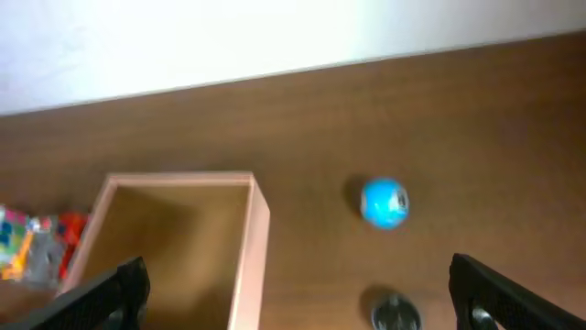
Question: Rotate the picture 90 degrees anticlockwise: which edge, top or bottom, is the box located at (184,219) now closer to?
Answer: bottom

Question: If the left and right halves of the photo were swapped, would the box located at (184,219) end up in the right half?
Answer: yes

